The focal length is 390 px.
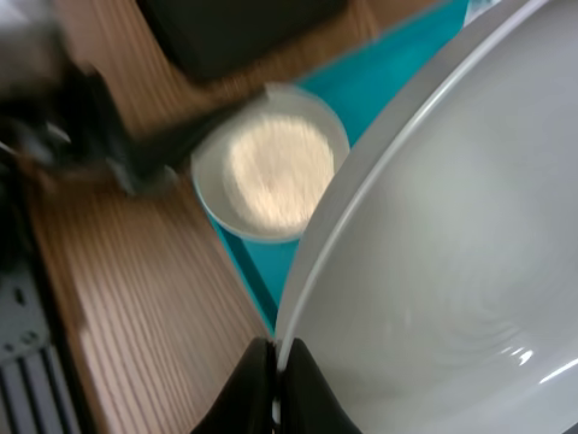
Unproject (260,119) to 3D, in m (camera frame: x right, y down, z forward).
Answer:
(-0.025, -0.085, 0.343)

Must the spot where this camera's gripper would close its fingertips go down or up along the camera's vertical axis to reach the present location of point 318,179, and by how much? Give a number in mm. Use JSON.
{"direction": "up", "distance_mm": 66}

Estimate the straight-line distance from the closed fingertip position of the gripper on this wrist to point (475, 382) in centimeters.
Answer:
11.1

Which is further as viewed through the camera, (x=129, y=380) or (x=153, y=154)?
(x=129, y=380)

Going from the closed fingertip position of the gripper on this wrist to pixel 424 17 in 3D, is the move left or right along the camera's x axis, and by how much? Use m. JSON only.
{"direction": "right", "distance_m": 0.127}

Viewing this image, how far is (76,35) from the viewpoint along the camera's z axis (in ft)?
1.244

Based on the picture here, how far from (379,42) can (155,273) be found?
29.0cm

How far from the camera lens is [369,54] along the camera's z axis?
1.187 ft

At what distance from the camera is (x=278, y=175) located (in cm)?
33.8

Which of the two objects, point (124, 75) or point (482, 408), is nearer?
point (482, 408)

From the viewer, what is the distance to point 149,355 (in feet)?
1.083

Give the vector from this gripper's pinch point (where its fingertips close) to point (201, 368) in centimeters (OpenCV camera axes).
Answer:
(-7.0, 9.3, 23.2)

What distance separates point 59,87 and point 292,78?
238mm

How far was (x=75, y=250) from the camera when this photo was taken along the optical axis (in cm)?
34.7

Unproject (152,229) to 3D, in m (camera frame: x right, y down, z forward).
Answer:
(-0.123, 0.011, 0.348)

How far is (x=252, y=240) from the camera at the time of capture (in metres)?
0.336

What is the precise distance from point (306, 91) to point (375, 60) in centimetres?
7.0

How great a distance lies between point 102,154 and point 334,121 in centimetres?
19.4

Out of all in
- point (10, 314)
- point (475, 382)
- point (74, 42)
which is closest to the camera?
point (475, 382)

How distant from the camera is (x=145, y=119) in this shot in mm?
362

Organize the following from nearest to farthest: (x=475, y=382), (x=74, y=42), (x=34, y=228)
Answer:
(x=475, y=382) < (x=34, y=228) < (x=74, y=42)

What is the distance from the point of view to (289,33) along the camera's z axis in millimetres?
367

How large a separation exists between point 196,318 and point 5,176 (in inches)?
8.31

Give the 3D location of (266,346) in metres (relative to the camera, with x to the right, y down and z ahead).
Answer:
(-0.005, 0.028, 0.086)

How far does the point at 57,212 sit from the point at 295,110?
0.238 metres

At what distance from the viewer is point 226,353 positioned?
32.8cm
